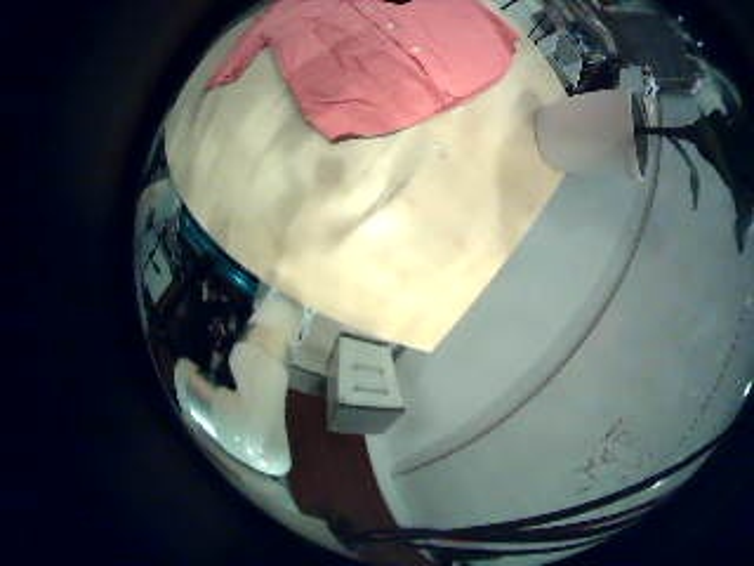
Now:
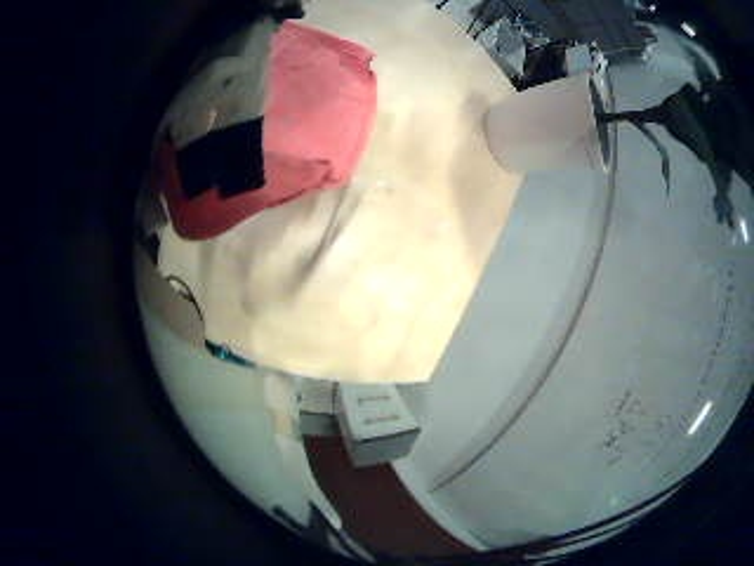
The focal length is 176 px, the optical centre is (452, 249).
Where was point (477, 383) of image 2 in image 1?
[476, 375]
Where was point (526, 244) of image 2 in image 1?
[555, 249]
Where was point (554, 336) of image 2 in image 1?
[564, 344]
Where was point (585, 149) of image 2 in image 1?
[623, 154]
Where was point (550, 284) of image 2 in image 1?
[570, 292]
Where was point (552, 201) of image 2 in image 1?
[587, 212]
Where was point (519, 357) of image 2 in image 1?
[524, 358]
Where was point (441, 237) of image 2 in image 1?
[480, 211]
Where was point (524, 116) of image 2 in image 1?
[571, 116]
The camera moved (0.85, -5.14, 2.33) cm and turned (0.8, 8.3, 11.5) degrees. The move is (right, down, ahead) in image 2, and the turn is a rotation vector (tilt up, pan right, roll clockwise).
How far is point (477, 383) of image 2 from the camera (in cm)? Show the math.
Match in image 1: (476, 375)
Lens distortion: too large to triangulate
Estimated depth ≈ 72.8 cm
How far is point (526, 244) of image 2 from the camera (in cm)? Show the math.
Match in image 1: (555, 249)
Lens distortion: too large to triangulate
Estimated depth ≈ 82.3 cm
